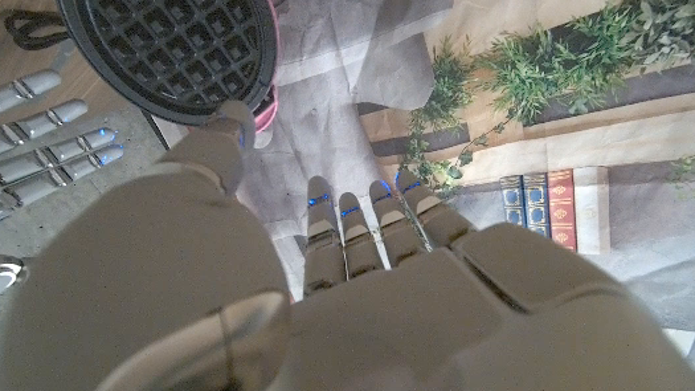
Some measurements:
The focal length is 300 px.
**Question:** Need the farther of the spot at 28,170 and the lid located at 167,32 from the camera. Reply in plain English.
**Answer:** The spot at 28,170 is more distant.

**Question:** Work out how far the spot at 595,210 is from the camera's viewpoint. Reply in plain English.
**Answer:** I'd say 43.0 cm.

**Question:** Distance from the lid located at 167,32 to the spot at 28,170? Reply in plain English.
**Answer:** It's about 20.5 cm.

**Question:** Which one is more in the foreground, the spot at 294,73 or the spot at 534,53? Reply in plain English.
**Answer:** The nearer one is the spot at 534,53.

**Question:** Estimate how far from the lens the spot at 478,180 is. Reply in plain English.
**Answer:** It's roughly 48.3 cm from the lens.

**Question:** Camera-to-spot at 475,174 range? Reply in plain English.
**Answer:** Close to 48.1 cm.

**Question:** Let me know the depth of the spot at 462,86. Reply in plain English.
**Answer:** Its depth is about 42.4 cm.

